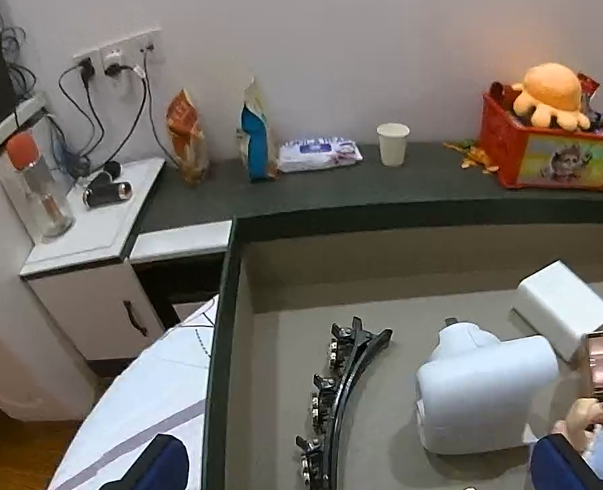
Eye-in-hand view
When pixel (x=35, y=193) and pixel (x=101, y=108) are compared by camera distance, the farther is pixel (x=101, y=108).
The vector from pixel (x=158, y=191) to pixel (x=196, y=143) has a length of 157 mm.
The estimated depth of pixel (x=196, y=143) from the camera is 960 mm.
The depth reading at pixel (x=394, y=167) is 959 mm.
